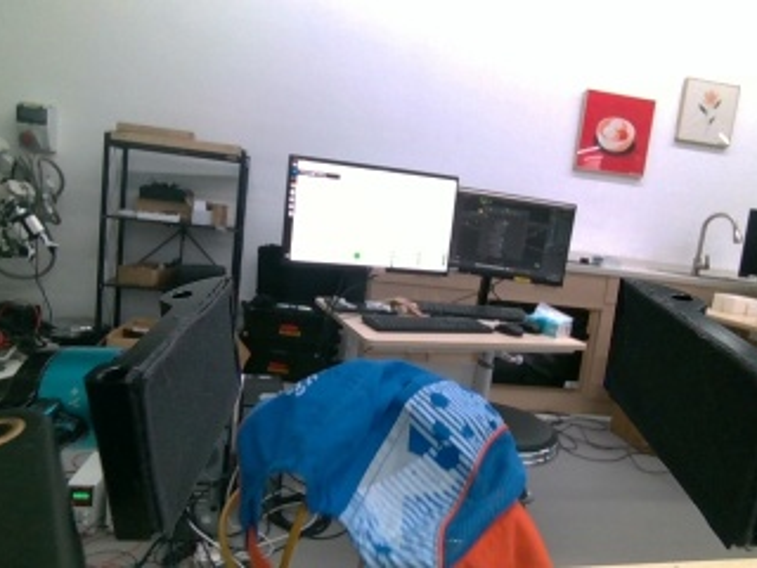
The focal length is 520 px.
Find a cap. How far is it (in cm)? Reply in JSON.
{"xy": [393, 472], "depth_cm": 25.2}
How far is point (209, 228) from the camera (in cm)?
303.9
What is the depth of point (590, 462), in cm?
232.4
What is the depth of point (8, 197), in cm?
237.5
